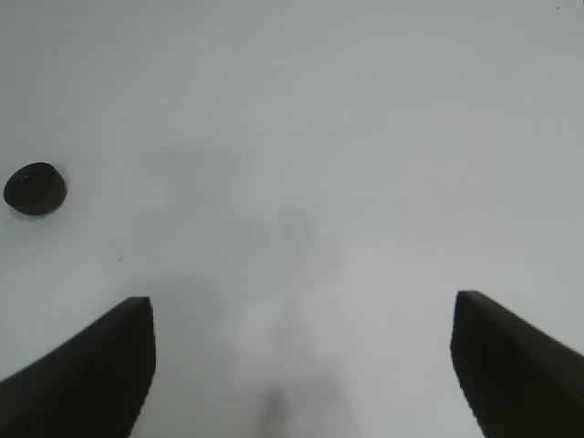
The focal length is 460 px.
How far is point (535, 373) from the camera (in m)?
0.083
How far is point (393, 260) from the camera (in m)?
0.361
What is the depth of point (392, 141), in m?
0.419
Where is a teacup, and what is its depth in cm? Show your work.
Position in the image: (36, 189)
Edge pixels: (17, 171), (55, 210)
Apparent size = √((55 − 17)² + (210 − 171)²) = 54 px
Real size ≈ 4.6 cm
Depth = focal length × real size ÷ apparent size = 460 × 4.6 ÷ 54 = 39.2 cm
